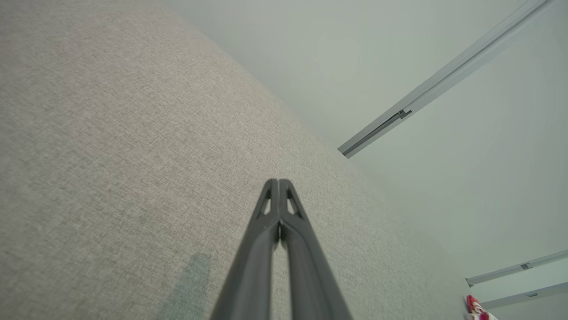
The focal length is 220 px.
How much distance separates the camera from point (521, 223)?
0.771 m

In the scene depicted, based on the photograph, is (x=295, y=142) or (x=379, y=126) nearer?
(x=295, y=142)

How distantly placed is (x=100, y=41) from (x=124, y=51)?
2.1 cm

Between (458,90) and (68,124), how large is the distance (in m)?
0.759

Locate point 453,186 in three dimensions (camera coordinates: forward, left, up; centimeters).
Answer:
(74.1, -58.8, -10.7)

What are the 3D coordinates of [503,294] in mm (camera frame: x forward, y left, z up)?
(871, -940, -592)

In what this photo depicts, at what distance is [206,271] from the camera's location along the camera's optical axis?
0.144 metres

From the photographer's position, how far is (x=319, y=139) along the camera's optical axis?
1.320 feet

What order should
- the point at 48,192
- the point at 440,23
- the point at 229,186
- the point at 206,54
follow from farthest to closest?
the point at 440,23 > the point at 206,54 > the point at 229,186 > the point at 48,192

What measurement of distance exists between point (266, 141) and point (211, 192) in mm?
109

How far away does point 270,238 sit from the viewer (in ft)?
0.240

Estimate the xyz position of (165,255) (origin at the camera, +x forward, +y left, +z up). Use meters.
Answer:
(0.135, 0.073, -0.062)

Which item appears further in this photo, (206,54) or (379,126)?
(379,126)

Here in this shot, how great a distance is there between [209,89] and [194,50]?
0.272 feet

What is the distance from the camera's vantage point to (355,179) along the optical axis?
397 millimetres

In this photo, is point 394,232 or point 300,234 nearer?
point 300,234

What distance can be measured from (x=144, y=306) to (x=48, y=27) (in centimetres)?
23.4

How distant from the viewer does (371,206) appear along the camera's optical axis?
1.189ft

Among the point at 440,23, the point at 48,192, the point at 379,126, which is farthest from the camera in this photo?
the point at 379,126

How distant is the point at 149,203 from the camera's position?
14.4 centimetres

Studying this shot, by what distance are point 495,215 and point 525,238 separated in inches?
7.78

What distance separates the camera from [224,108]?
10.03 inches

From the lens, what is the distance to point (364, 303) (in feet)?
0.717
